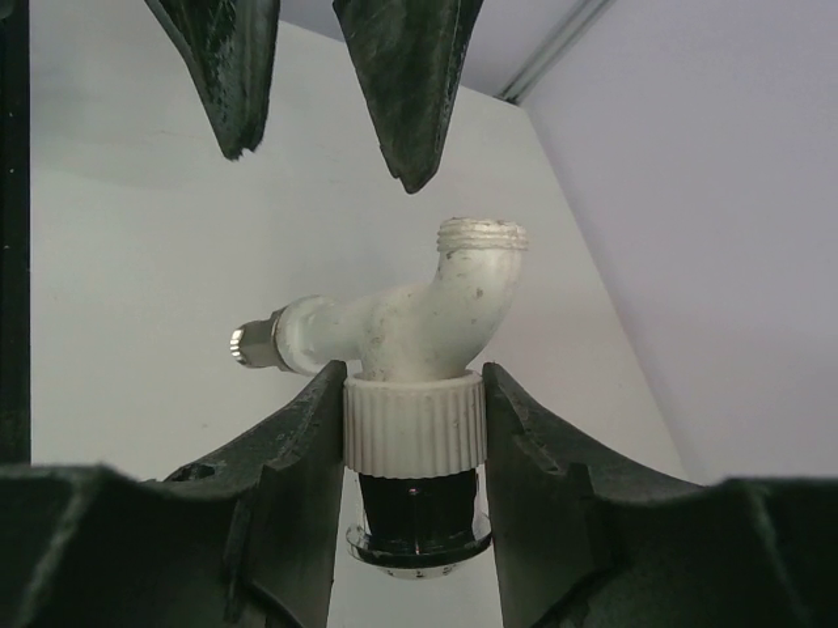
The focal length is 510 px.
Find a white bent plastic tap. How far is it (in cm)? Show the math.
Location: (414, 419)
Edges: (380, 295), (469, 468)
Span in the image = sqrt((469 - 380)**2 + (468 - 295)**2) = 195 px
Physical span ~ 4.7 cm
Depth = focal length * physical span / span in the image = 510 * 4.7 / 195 = 12.3 cm
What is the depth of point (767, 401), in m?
0.62
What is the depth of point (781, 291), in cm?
61.2
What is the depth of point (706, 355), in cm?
68.0
